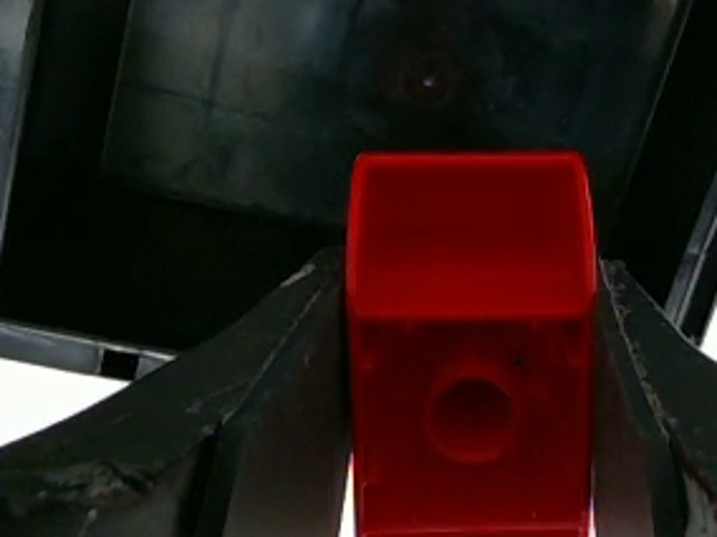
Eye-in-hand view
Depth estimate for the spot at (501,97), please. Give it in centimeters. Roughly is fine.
27
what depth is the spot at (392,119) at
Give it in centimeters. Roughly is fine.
27
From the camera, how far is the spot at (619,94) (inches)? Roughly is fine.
11
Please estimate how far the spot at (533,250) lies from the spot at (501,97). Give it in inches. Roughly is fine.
5
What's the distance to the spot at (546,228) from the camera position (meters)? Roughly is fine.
0.14
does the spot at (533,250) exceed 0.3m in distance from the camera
no
